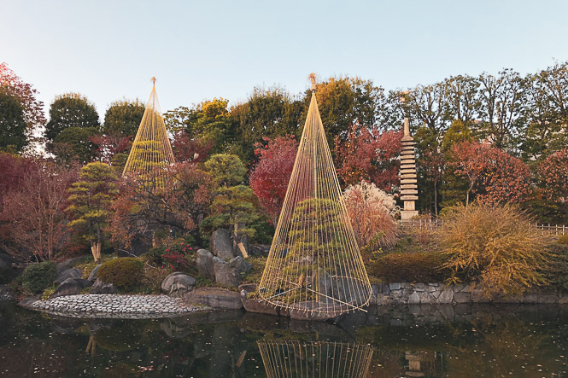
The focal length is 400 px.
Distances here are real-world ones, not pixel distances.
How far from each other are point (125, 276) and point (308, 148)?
18.7ft

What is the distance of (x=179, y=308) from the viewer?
9109mm

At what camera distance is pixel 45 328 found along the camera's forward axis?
25.2 feet

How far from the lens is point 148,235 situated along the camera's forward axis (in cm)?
1218

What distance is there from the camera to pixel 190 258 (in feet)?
36.2

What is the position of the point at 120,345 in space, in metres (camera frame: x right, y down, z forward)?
(-2.79, 2.66, 6.73)

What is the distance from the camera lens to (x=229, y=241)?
1092 centimetres

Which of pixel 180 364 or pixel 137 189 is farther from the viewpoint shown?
pixel 137 189

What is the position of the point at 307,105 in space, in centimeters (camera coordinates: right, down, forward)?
(104, -379, 1795)

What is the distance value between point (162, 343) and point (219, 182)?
501 centimetres

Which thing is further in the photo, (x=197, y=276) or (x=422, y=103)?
(x=422, y=103)

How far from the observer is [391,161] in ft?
55.9

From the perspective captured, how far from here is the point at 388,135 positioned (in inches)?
638

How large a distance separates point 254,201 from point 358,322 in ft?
23.8

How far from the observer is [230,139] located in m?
19.7

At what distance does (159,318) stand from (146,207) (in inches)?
138

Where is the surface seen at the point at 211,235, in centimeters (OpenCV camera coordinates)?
(-219, 139, 1193)

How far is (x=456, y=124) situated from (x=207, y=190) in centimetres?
1237

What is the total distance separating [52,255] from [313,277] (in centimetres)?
811

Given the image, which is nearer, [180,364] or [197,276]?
[180,364]

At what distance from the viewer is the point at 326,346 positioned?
6.73 m

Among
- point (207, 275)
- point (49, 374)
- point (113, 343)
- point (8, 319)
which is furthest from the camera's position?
point (207, 275)

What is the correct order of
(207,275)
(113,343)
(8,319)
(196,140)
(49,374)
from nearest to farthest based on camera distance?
(49,374) < (113,343) < (8,319) < (207,275) < (196,140)
